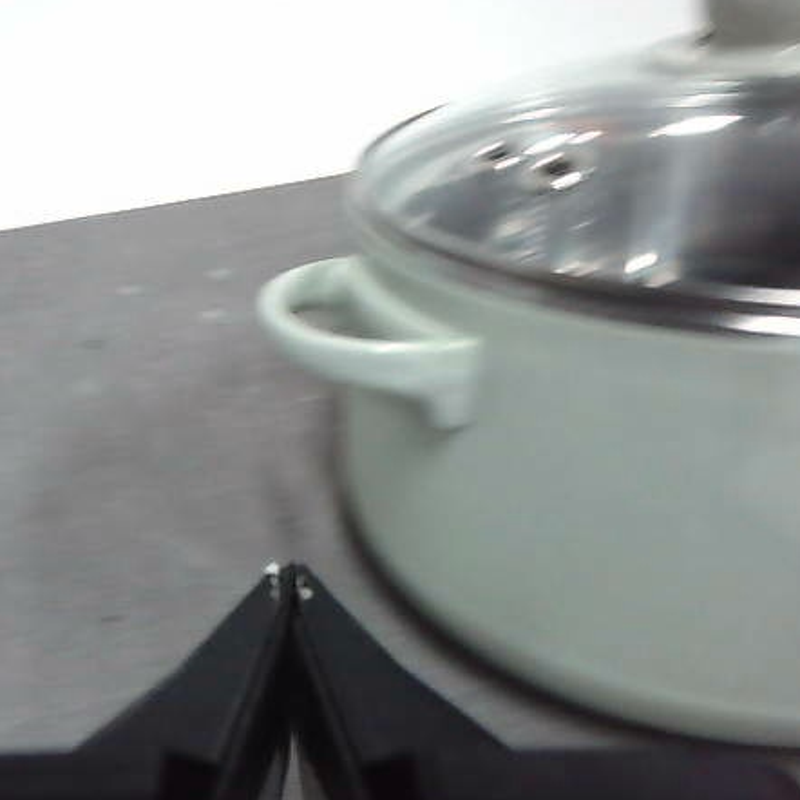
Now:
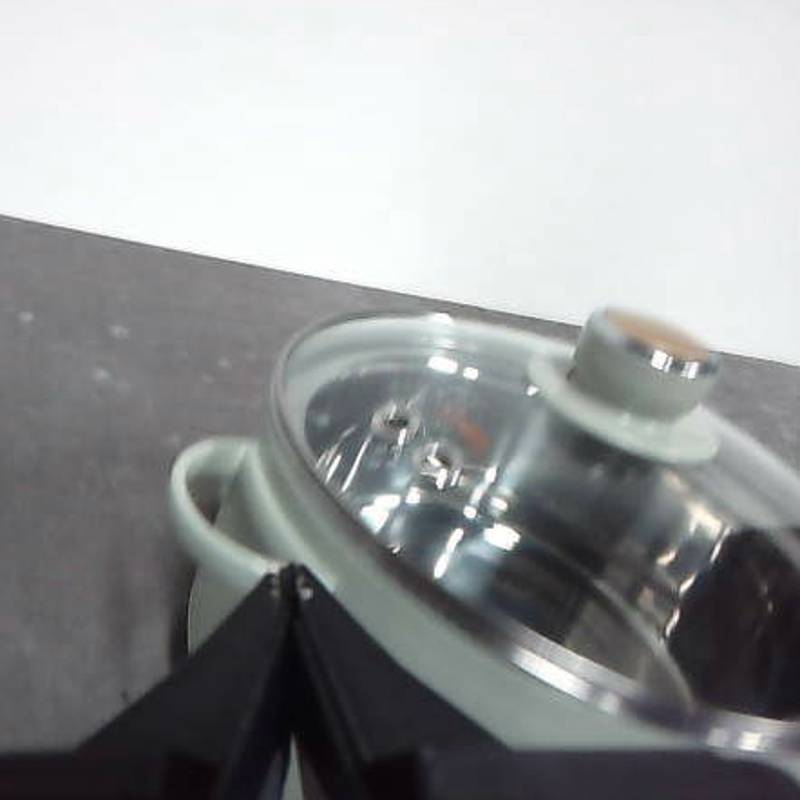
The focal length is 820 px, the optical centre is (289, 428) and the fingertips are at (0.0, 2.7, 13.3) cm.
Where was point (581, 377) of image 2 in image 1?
[723, 31]
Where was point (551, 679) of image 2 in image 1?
[794, 330]
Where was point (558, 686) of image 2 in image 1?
out of view
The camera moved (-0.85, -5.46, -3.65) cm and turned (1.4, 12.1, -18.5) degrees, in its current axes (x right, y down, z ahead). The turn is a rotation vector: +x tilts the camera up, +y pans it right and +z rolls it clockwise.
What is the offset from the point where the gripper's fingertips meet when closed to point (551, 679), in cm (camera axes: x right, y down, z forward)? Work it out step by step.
Same point in image 1: (794, 330)
Lens distortion: small
With the camera's turn undone = (794, 330) rotated by (-1.4, -12.1, 18.5) degrees = (583, 481)
Parallax in y = 481 - 679 = -198 px
Pixels from centre = 481 - 428 = 53 px
Depth = (focal length * move down - pixels from centre * move ahead) / parallax = (820 * (-5.46) - 53 * (-3.65)) / (-198) = (-4477.2 - (-193.45)) / (-198) = -4283.75 / (-198) = 21.6 cm
Right of the camera = (x - centre x) * depth / focal length = (551 - 289) * 21.6 / 820 = 6.9 cm
Down from the camera = (y - centre y) * depth / focal length = (679 - 428) * 21.6 / 820 = 6.6 cm
From the fingertips = (right, down, depth) - fingertips = (6.9, 6.6, 21.6) - (0.0, 2.7, 13.3) = (6.9, 3.9, 8.3) cm
Would closing now pinch that exact spot? no
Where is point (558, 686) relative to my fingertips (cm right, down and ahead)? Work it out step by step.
Same point in image 1: out of view, so can't triangulate
Depth by eye: about 20.7 cm
Right of the camera = (x - centre x) * depth / focal length = (558 - 289) * 20.7 / 820 = 6.8 cm
Down from the camera = (y - centre y) * depth / focal length = (686 - 428) * 20.7 / 820 = 6.5 cm
From the fingertips = (right, down, depth) - fingertips = (6.8, 6.5, 20.7) - (0.0, 2.7, 13.3) = (6.8, 3.8, 7.4) cm
Would closing now pinch that exact spot? no
